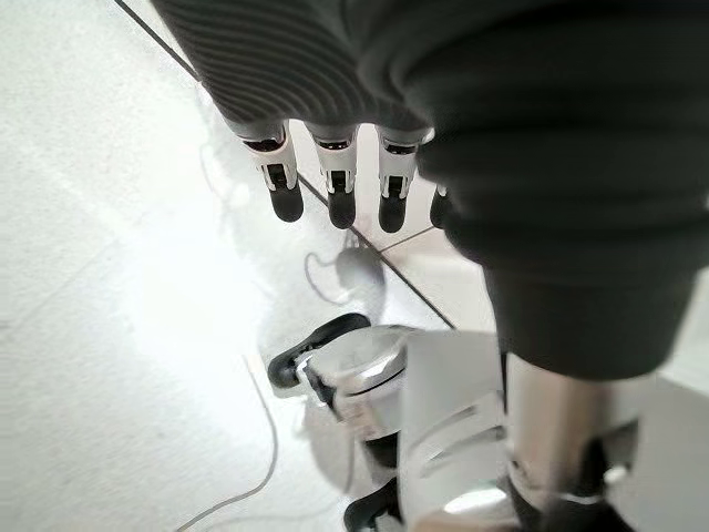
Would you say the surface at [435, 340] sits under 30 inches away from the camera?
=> yes
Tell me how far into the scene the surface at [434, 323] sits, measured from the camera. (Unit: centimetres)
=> 69.2 centimetres
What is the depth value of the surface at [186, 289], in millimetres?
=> 593 millimetres
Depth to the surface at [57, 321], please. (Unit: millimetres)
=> 547 millimetres
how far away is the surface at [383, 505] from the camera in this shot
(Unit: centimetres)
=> 58.4 centimetres
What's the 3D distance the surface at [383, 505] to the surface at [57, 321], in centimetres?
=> 60.6 centimetres
